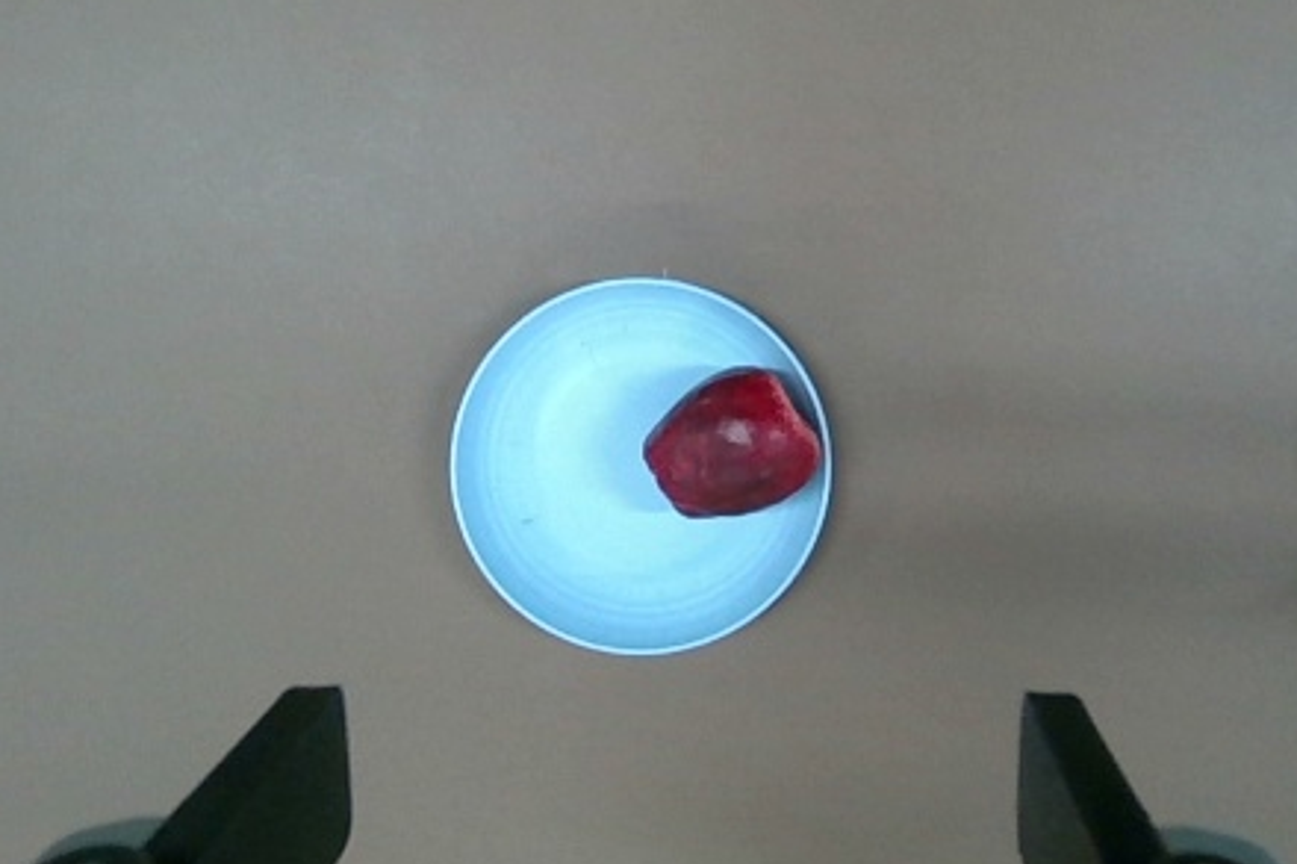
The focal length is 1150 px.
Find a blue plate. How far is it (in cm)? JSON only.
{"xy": [573, 529], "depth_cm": 61.4}
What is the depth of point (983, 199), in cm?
62.4
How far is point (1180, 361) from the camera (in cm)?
63.2
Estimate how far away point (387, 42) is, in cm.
60.8
